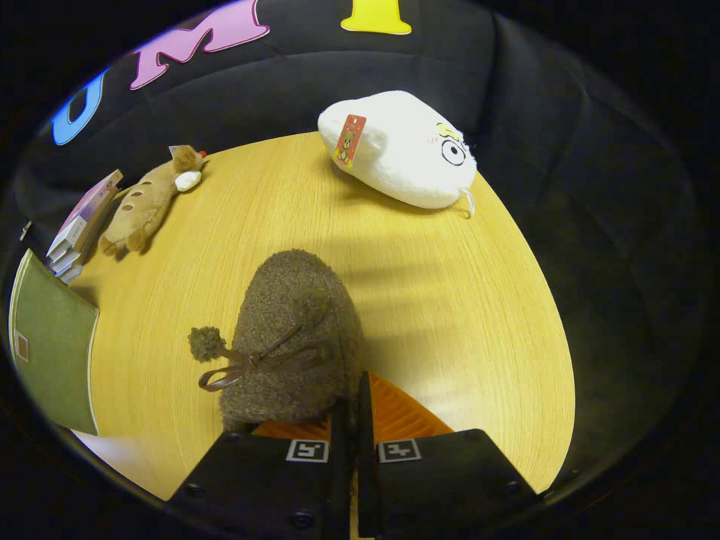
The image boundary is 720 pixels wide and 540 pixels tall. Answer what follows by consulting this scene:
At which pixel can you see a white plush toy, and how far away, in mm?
[406,150], 187 mm

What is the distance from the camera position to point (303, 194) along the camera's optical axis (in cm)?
29.6

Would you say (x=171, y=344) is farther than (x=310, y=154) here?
No

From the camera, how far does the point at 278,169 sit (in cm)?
34.5

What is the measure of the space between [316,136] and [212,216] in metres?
0.288

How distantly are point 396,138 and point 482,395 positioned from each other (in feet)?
0.817

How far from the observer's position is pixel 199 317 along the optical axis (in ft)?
0.652

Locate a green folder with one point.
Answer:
(52, 345)

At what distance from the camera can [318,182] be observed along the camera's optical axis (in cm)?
31.1

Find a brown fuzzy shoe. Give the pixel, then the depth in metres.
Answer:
[289,337], 0.119 metres

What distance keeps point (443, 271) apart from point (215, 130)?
603 mm

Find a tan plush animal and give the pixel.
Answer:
(147, 202)

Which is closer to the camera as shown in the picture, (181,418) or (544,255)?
(181,418)

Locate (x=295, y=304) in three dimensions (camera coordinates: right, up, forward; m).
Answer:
(-0.036, -0.022, 0.134)

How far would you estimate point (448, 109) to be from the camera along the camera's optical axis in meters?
0.495

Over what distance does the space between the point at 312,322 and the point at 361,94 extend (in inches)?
22.64

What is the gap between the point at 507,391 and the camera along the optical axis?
0.147 m

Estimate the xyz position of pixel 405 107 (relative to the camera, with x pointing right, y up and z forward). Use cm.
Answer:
(4.4, 18.2, 18.6)

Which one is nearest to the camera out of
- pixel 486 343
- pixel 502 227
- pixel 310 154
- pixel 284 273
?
pixel 284 273

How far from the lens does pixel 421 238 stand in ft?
0.790

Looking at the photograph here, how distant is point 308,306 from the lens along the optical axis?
0.438 feet
